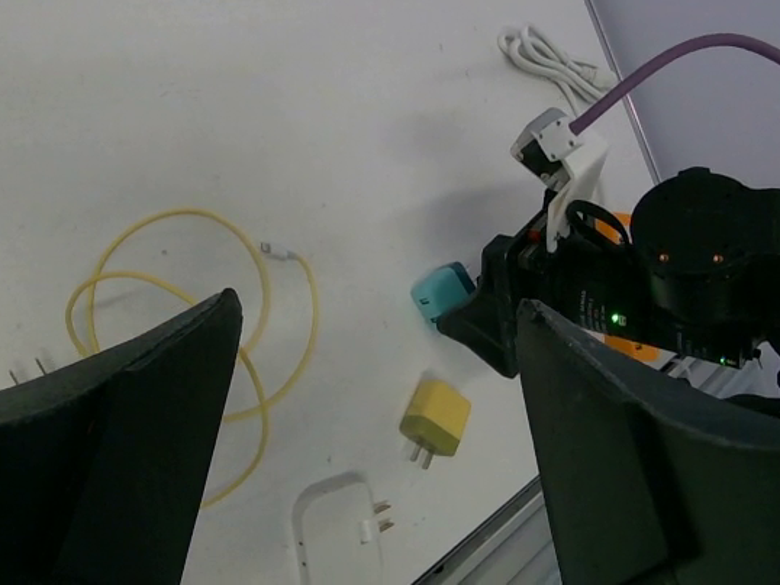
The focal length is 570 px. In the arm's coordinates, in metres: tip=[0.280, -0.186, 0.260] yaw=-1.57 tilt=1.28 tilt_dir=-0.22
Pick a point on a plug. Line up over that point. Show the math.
Plug: pixel (435, 419)
Where the gripper would land: (154, 377)
Error right in the image ≈ 0.195 m
Error up in the image ≈ -0.020 m
Image right, in the arm's axes = (cos(yaw), sin(yaw)) = (cos(-1.57), sin(-1.57)) = (0.001, -1.000)
Image up, in the arm's axes = (-sin(yaw), cos(yaw)) = (1.000, 0.001)
Move = error right × image right + error up × image up = 0.195 × (0.001, -1.000) + (-0.020) × (1.000, 0.001) = (-0.020, -0.195) m
Goal = tip + move = (0.280, -0.186) + (-0.020, -0.195) = (0.260, -0.381) m
Distance to move = √((-0.020)² + (-0.195)²) = 0.196 m
Lined up before the move (within 0.02 m)? 0.196 ≥ 0.02, so no
